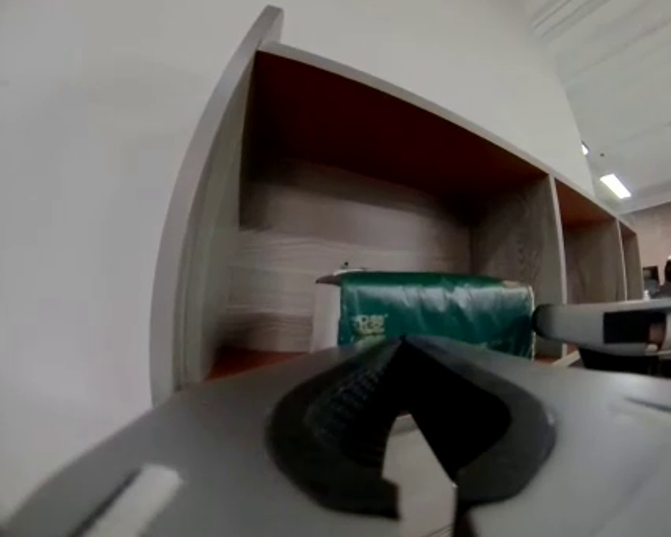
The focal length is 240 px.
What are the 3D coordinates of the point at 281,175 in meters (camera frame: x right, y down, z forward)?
(-0.060, -0.096, 0.243)

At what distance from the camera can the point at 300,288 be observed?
0.800 ft

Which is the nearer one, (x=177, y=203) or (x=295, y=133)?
(x=177, y=203)

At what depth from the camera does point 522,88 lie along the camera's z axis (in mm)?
393

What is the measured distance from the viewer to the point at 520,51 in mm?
428

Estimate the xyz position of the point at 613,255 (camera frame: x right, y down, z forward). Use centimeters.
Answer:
(51.6, 0.5, 26.3)

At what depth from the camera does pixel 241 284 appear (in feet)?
0.755

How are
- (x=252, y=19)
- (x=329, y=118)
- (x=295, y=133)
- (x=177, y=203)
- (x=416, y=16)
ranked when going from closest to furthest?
(x=177, y=203)
(x=329, y=118)
(x=295, y=133)
(x=252, y=19)
(x=416, y=16)

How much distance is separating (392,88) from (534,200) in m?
0.207

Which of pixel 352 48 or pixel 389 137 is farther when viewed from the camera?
pixel 352 48

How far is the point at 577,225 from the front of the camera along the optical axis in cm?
32.7

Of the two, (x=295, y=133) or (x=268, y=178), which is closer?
(x=295, y=133)

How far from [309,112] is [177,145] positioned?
0.503 ft

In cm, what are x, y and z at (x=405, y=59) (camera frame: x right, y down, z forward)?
(10.0, -34.7, 28.8)

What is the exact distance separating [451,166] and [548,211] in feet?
0.399

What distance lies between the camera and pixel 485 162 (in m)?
0.189

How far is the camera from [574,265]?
34.7 cm

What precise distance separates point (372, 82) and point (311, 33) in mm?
254

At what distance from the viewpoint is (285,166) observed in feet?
0.802

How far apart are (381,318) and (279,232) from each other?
0.508 feet

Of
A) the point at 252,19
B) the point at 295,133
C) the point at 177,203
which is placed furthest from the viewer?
the point at 252,19

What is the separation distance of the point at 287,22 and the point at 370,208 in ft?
1.005

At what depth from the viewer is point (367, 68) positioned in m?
0.270
